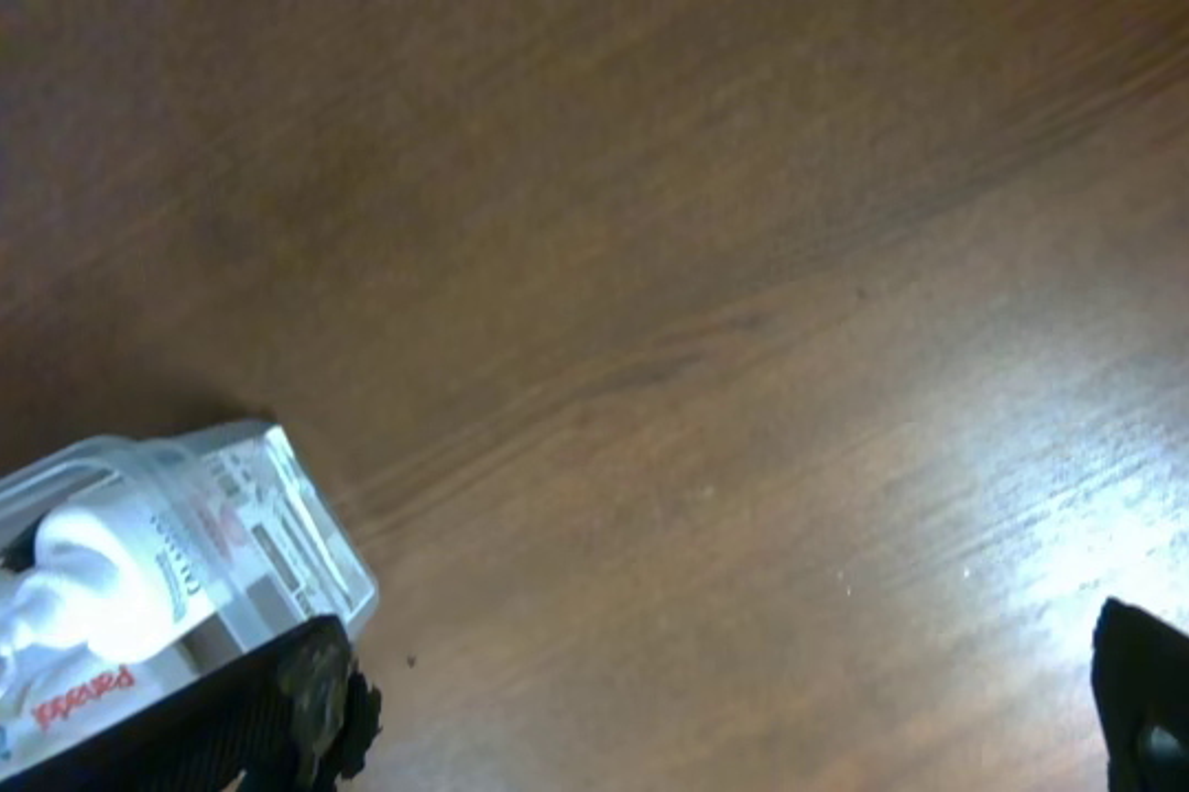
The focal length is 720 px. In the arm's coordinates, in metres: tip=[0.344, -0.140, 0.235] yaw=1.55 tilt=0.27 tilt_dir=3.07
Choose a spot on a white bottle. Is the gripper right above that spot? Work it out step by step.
White bottle: at (111, 595)
Where the gripper would land: (690, 384)
Error right in the picture: about -0.200 m
Error up in the picture: about -0.058 m
Picture right, in the arm's axes = (cos(yaw), sin(yaw)) = (cos(1.55), sin(1.55)) = (0.021, 1.000)
Picture up, in the arm's axes = (-sin(yaw), cos(yaw)) = (-1.000, 0.021)
Move = error right * picture right + error up * picture up = -0.200 * (0.021, 1.000) + (-0.058) * (-1.000, 0.021) = (0.054, -0.201) m
Goal = tip + move = (0.344, -0.140) + (0.054, -0.201) = (0.398, -0.341) m
Distance to move = sqrt(0.054^2 + (-0.201)^2) = 0.208 m
Lined up (within 0.02 m)? 0.208 >= 0.02, so no
